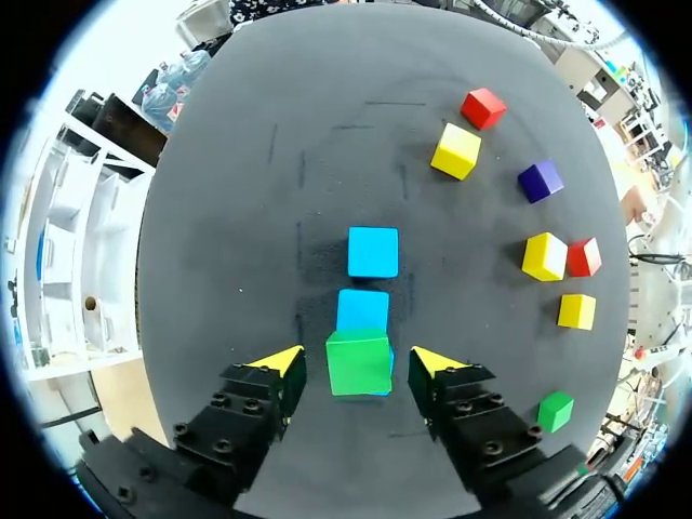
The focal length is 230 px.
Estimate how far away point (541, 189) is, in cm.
14.3
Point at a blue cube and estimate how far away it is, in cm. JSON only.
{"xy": [373, 245], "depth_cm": 13.7}
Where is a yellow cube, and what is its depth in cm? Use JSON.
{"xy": [455, 157], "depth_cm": 14.4}
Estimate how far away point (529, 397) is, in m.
0.145
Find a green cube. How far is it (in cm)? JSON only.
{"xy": [357, 351], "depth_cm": 10.3}
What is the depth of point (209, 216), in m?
0.178
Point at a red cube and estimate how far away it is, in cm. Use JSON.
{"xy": [481, 107], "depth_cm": 14.9}
